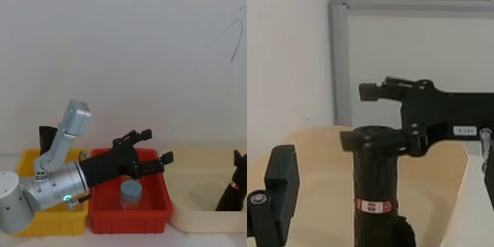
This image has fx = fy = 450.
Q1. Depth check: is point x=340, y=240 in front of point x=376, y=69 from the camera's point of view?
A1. yep

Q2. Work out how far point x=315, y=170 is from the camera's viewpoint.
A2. 27.9 inches

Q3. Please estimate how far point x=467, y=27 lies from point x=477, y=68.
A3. 3.2 inches

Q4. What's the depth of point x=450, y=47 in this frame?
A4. 34.0 inches

